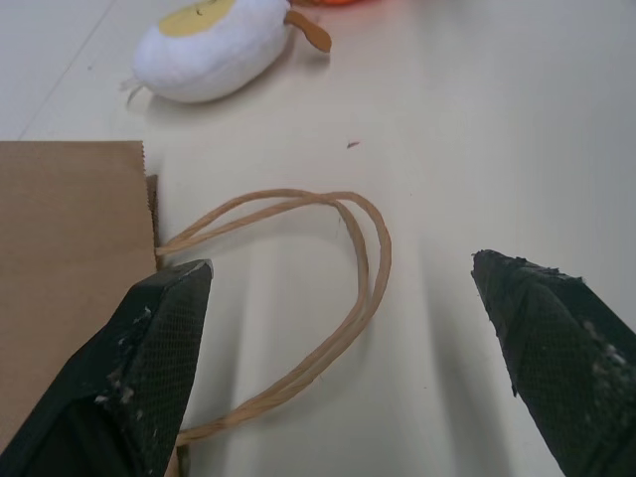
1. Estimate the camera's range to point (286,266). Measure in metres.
0.167 m
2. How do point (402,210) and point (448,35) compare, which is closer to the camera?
point (402,210)
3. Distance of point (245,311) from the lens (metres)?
0.160 m
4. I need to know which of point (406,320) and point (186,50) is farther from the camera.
point (186,50)
